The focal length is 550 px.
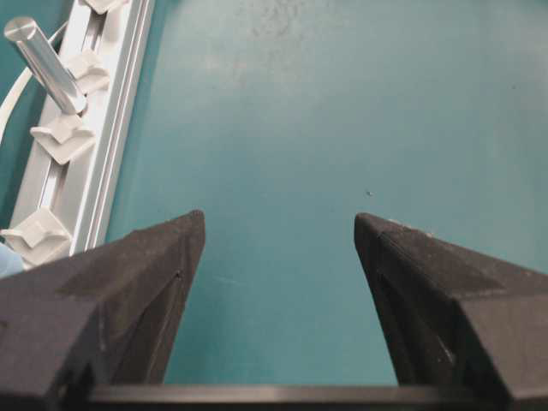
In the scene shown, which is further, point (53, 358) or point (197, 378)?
point (197, 378)

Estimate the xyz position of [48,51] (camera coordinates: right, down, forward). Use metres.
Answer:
(-0.080, -0.056, 0.202)

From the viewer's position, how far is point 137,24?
0.885ft

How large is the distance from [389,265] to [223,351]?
0.373 ft

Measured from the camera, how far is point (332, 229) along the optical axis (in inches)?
9.61

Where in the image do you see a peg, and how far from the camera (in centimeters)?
(42, 61), 20.2 centimeters

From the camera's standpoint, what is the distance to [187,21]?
11.56 inches

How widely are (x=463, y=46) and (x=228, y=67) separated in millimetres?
121

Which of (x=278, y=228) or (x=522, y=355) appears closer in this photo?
(x=522, y=355)

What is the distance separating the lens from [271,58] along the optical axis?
28.2 cm

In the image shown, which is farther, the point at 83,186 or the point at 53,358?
the point at 83,186

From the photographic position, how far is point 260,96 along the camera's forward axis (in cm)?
27.3

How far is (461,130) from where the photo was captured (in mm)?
260

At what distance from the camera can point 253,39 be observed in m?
0.29

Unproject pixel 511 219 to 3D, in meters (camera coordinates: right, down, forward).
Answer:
(0.110, 0.008, 0.241)

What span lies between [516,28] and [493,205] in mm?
102

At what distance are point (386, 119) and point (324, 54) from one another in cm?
4.9

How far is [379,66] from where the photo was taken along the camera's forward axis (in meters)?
0.28
